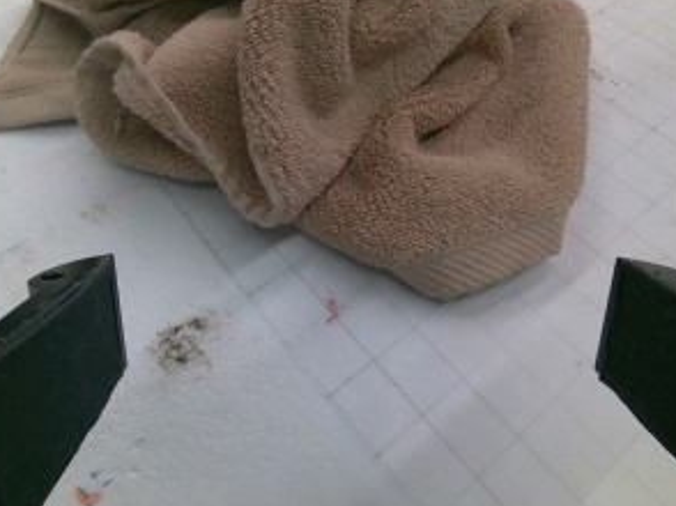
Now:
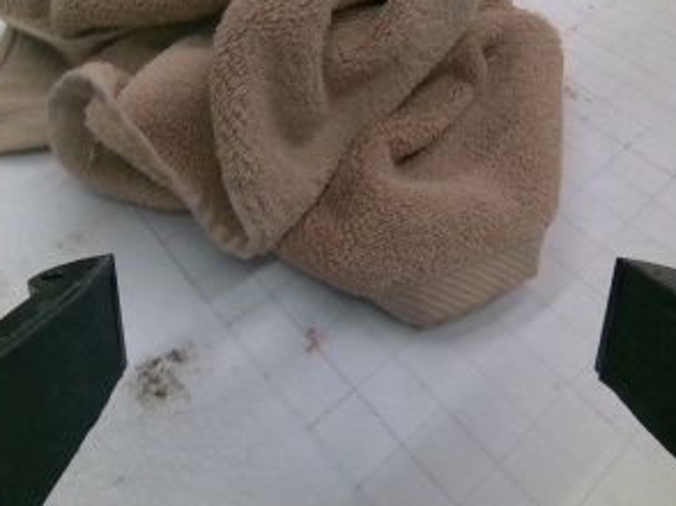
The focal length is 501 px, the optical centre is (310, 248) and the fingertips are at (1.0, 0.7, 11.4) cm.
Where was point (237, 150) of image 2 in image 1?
[264, 117]
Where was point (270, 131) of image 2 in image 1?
[296, 100]
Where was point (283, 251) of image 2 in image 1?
[306, 223]
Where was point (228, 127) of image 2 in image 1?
[256, 93]
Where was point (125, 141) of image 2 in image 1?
[152, 107]
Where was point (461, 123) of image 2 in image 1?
[484, 102]
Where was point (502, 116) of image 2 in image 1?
[527, 94]
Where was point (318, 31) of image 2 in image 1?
out of view
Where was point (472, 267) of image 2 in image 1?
[495, 241]
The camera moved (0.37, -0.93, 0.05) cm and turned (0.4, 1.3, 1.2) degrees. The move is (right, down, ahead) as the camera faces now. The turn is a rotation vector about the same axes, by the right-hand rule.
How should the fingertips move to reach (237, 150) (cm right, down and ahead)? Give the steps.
In image 1: (264, 117)
Lens distortion: small
Corrected for the turn = (264, 117) rotated by (-0.4, -1.3, -1.2) degrees = (250, 122)
Parallax in y = 122 - 150 = -28 px
Pixels from centre = 122 - 248 = -126 px
Depth = (focal length * move down - pixels from centre * move ahead) / parallax = (501 * (-0.93) - (-126) * 0.05) / (-28) = (-465.93 - (-6.3)) / (-28) = -459.63 / (-28) = 16.4 cm
Right of the camera = (x - centre x) * depth / focal length = (237 - 310) * 16.4 / 501 = -2.4 cm
Down from the camera = (y - centre y) * depth / focal length = (150 - 248) * 16.4 / 501 = -3.2 cm
Offset = (right, down, depth) - fingertips = (-2.4, -3.2, 16.4) - (1.0, 0.7, 11.4) = (-3.4, -3.9, 5.0) cm
Between the fingers? no
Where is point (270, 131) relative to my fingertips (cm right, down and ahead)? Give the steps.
In image 1: (296, 100)
Lens distortion: small
Corrected for the turn = (296, 100) rotated by (-0.4, -1.3, -1.2) degrees = (282, 104)
Parallax in y = 104 - 131 = -27 px
Pixels from centre = 104 - 248 = -144 px
Depth = (focal length * move down - pixels from centre * move ahead) / parallax = (501 * (-0.93) - (-144) * 0.05) / (-27) = (-465.93 - (-7.2)) / (-27) = -458.73 / (-27) = 17.0 cm
Right of the camera = (x - centre x) * depth / focal length = (270 - 310) * 17.0 / 501 = -1.4 cm
Down from the camera = (y - centre y) * depth / focal length = (131 - 248) * 17.0 / 501 = -4.0 cm
Offset = (right, down, depth) - fingertips = (-1.4, -4.0, 17.0) - (1.0, 0.7, 11.4) = (-2.4, -4.7, 5.6) cm
Between the fingers? no
